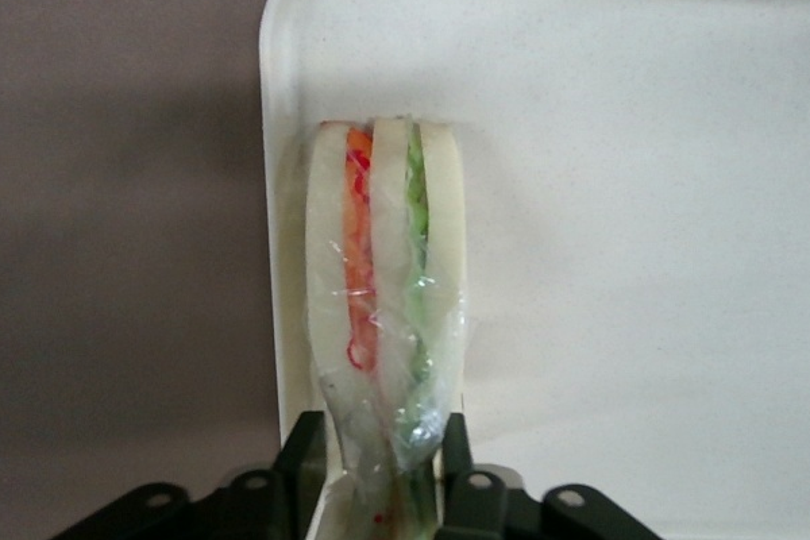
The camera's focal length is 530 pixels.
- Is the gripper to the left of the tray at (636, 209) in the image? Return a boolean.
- true
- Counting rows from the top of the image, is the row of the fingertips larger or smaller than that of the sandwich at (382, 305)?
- larger
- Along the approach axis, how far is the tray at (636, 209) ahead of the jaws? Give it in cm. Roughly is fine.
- 5 centimetres
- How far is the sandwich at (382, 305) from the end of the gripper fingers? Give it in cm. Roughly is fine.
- 5 centimetres
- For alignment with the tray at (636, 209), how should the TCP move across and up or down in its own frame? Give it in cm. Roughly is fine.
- right by 10 centimetres / up by 7 centimetres
